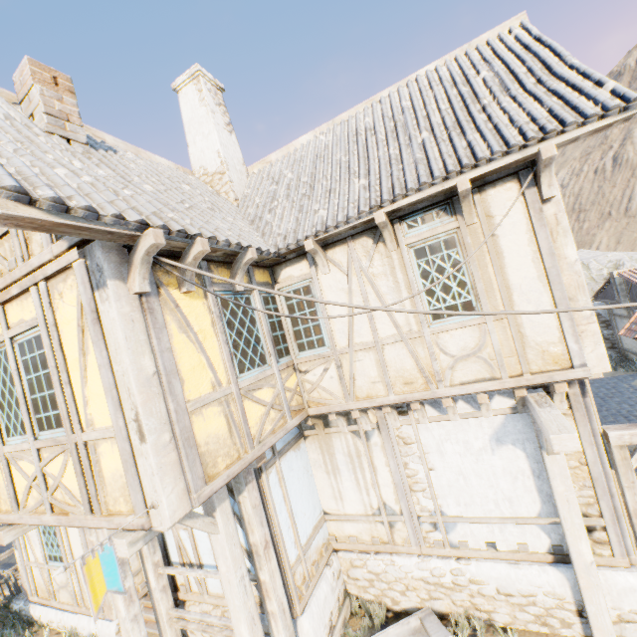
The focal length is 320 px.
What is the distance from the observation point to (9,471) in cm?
440

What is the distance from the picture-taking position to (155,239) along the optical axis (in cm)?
324

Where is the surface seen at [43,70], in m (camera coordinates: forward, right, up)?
(4.46, -3.86, 3.48)

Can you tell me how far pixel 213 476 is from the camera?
3.77 m

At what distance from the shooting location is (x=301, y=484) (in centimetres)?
627

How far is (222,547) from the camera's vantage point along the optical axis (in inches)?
173

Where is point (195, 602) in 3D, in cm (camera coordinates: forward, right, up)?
(626, -242, -559)

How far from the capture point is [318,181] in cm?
621

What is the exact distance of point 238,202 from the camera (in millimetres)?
7594

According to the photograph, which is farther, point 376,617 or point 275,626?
point 376,617

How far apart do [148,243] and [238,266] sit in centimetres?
166

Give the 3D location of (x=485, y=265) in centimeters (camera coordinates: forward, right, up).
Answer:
(457, 239, 76)

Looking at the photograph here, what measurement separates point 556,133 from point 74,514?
7.36 metres

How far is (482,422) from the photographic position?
531 centimetres

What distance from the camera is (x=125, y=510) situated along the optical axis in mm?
3443

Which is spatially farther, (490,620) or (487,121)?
(490,620)

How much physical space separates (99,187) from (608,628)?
8.57m

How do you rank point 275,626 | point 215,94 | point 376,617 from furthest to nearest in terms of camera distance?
point 215,94, point 376,617, point 275,626

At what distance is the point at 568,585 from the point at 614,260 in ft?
86.3

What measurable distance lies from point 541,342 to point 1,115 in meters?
7.54

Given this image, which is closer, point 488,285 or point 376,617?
point 488,285

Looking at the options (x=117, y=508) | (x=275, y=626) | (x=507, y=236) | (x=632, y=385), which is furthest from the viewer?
(x=632, y=385)

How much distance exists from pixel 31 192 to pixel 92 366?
5.97 feet
